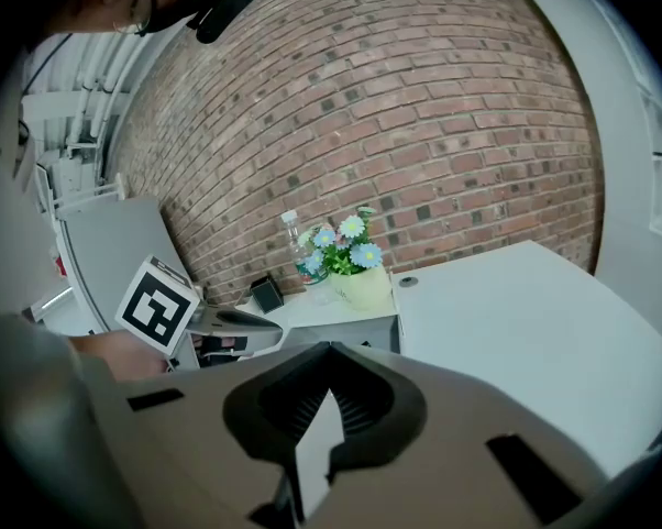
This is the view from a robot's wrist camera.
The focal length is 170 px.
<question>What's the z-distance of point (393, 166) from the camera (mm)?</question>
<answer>about 429 mm</answer>
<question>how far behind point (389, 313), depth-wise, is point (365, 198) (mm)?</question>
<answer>about 202 mm</answer>
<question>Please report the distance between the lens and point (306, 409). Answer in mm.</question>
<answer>about 75 mm</answer>
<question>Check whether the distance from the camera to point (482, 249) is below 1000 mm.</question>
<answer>yes</answer>
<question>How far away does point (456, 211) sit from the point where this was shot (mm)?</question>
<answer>about 430 mm</answer>
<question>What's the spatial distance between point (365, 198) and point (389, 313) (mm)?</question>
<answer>about 357 mm</answer>
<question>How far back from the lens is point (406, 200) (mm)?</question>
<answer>about 460 mm</answer>
